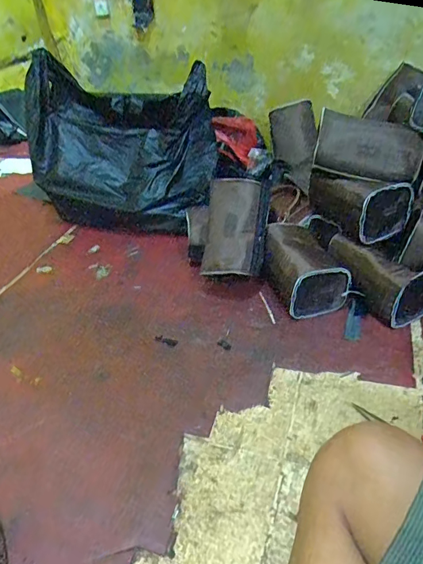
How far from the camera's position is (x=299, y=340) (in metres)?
0.971

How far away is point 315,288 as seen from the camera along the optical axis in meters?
0.977

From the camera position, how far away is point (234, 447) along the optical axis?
732 mm

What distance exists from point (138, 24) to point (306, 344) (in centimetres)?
131.9

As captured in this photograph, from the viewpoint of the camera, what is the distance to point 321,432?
74.0cm

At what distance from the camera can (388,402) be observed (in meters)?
0.787

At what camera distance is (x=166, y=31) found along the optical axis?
1524 millimetres

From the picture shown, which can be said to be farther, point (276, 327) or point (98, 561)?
point (276, 327)

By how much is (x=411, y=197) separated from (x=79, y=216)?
1.004m

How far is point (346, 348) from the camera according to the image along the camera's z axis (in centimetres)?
94.6

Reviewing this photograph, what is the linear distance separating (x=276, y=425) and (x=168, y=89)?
1513 millimetres

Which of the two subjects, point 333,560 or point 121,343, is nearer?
point 333,560

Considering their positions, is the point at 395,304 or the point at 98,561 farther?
the point at 395,304

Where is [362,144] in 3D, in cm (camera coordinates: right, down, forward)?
(36.4, -33.2, 104.5)

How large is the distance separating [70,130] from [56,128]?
60 mm

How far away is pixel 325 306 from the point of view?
99.1 centimetres

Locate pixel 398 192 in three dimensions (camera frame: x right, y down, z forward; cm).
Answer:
(41.0, -19.6, 94.9)

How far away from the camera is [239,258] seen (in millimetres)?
1009

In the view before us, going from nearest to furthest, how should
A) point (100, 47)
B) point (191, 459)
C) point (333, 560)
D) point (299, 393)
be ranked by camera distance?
point (333, 560) → point (191, 459) → point (299, 393) → point (100, 47)

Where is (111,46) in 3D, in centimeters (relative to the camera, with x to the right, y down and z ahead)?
(-39.0, -92.1, 169.6)

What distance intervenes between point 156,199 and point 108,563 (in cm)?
96.4

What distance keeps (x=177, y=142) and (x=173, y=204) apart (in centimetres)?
22.3

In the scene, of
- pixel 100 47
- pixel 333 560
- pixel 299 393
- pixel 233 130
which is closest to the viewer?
pixel 333 560
